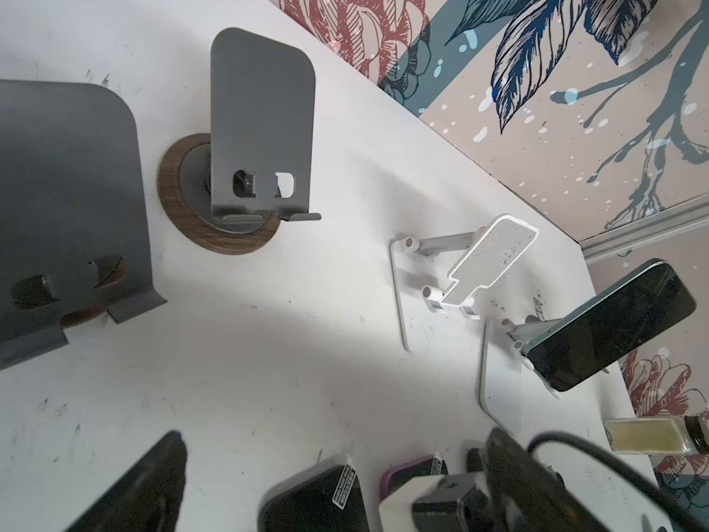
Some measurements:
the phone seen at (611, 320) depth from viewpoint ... 13.6 in.
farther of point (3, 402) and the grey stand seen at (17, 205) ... Point (3, 402).
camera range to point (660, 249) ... 29.8 in.
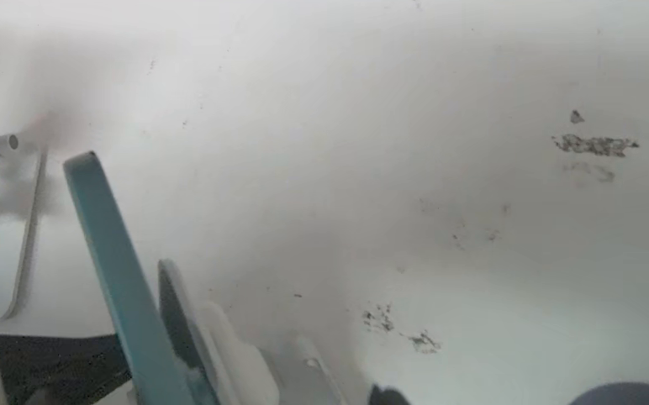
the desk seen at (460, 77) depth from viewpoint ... 12.2 in.
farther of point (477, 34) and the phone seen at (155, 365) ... Point (477, 34).
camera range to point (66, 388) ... 6.0 in.
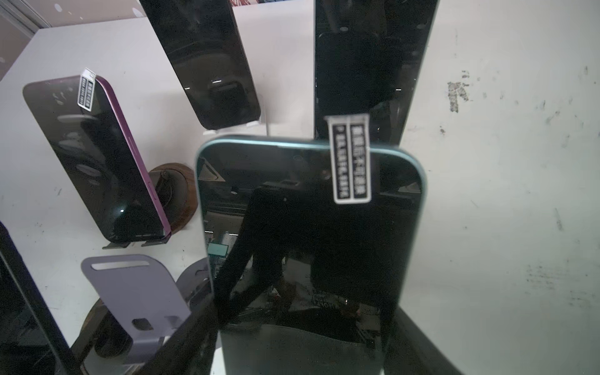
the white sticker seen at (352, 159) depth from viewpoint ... 2.4 in.
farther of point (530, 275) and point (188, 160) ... Point (188, 160).
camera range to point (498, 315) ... 7.2 in.
